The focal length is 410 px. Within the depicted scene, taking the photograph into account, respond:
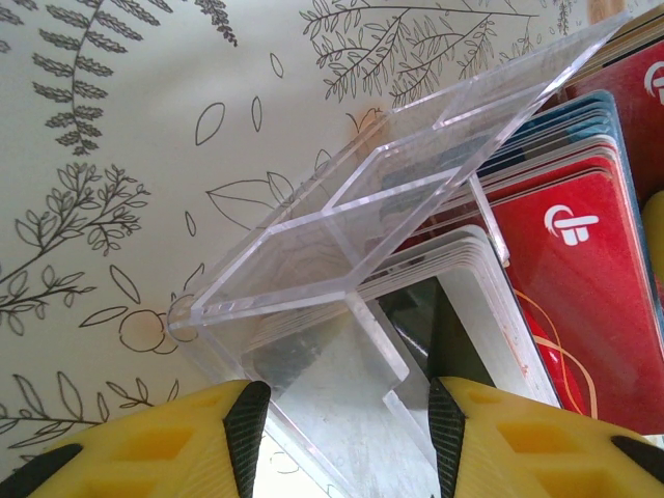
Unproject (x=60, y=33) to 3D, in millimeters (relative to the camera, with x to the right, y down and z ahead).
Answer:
(-53, -42, 77)

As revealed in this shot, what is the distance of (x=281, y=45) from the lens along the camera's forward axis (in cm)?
10.9

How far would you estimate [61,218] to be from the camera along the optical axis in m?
0.078

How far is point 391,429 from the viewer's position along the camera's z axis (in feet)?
0.306

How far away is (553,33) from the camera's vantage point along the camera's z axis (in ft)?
0.714

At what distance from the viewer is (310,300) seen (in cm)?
7.4

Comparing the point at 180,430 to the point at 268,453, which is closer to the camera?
the point at 180,430

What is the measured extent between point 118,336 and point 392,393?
5.9cm

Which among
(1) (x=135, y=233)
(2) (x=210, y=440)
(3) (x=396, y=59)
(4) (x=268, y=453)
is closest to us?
(2) (x=210, y=440)

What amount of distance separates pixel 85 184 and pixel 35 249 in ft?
0.050

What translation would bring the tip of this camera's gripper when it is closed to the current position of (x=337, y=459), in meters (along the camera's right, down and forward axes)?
(-0.001, 0.020, 0.011)

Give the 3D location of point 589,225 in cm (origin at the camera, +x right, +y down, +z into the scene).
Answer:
(5.2, -0.5, 8.2)

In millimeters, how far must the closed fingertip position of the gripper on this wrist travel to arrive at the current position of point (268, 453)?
31

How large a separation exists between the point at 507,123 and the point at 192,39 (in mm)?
74

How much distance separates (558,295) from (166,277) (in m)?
0.090

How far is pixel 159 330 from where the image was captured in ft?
0.293

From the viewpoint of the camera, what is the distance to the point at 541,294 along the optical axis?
9.4 centimetres

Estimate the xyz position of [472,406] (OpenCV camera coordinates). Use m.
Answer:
(0.025, 0.029, 0.074)

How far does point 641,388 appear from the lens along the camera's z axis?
0.315ft

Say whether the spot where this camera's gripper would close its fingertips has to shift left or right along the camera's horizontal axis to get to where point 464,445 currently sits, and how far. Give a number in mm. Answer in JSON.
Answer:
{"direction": "right", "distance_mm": 20}

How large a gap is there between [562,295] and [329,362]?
5.6 centimetres

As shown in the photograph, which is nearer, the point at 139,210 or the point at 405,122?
the point at 139,210

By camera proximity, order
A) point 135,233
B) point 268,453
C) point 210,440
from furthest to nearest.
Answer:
1. point 268,453
2. point 135,233
3. point 210,440

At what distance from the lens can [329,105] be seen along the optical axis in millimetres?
119

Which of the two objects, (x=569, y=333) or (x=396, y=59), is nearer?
(x=569, y=333)

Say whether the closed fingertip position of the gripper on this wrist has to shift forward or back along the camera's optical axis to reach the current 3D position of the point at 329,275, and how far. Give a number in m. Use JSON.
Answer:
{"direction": "back", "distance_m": 0.017}

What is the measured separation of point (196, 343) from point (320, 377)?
3.1cm
